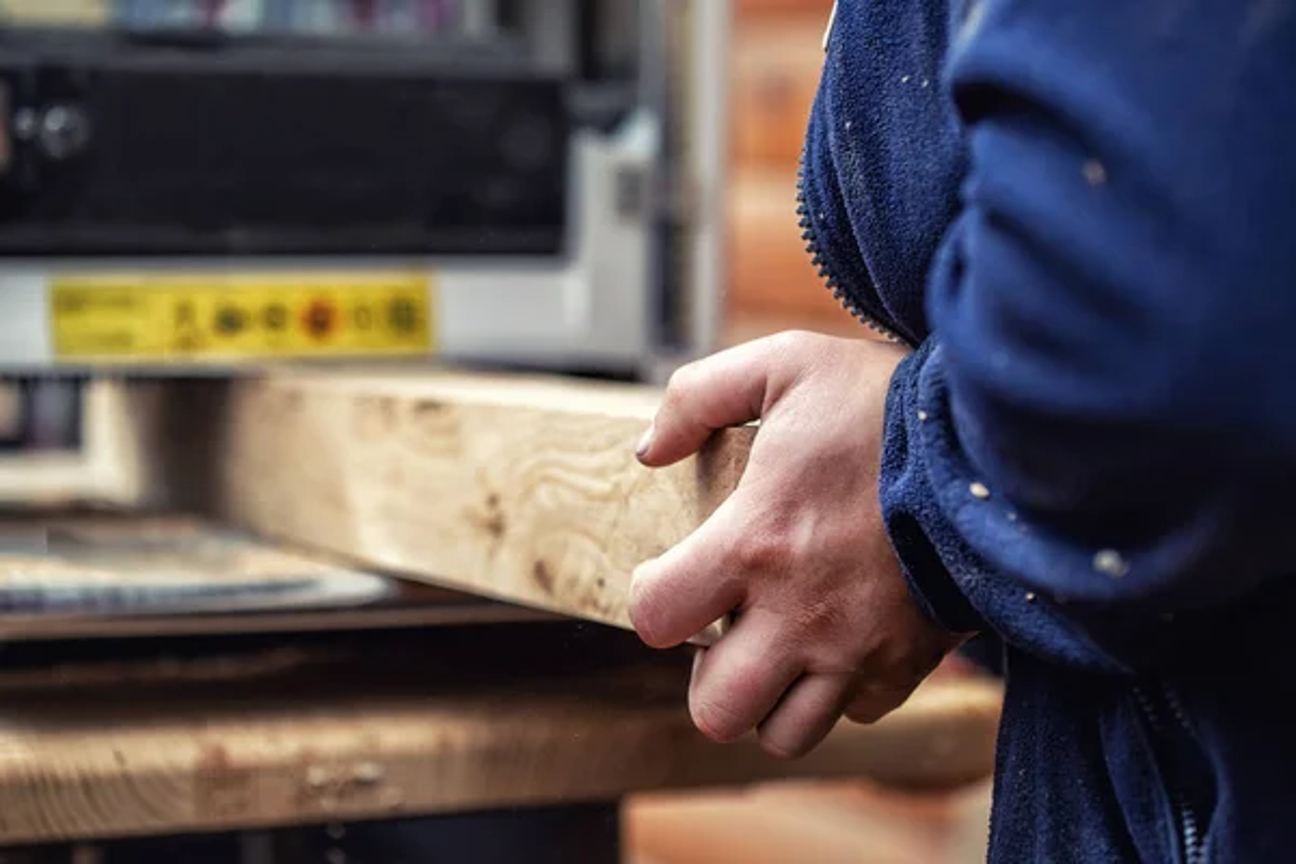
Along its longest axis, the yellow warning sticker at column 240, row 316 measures twenty-one centimetres.
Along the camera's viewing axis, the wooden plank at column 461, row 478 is one hundred nineteen centimetres out.
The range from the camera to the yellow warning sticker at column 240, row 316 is one hundred forty-nine centimetres.
